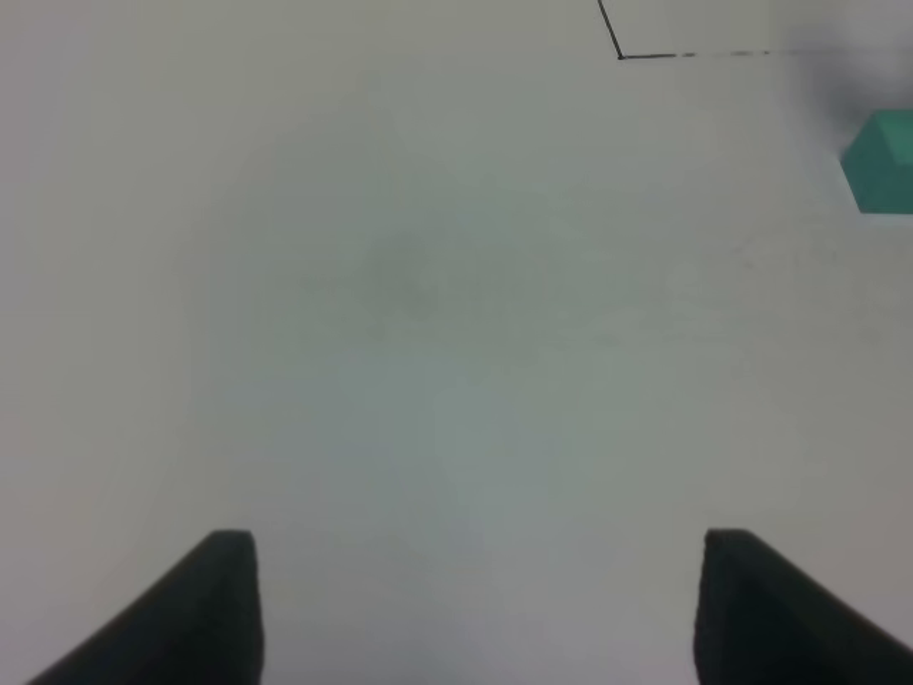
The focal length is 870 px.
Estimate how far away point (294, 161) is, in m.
0.46
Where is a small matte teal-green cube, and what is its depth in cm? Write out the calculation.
Location: (879, 156)
Edge pixels: (877, 113), (877, 213)
Size in pixels = 213 − 113 = 100 px
True size ≈ 5.3 cm
Depth = focal length × true size / size in pixels = 870 × 5.3 / 100 = 46.1 cm
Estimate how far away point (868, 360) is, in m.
0.42
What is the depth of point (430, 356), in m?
0.40
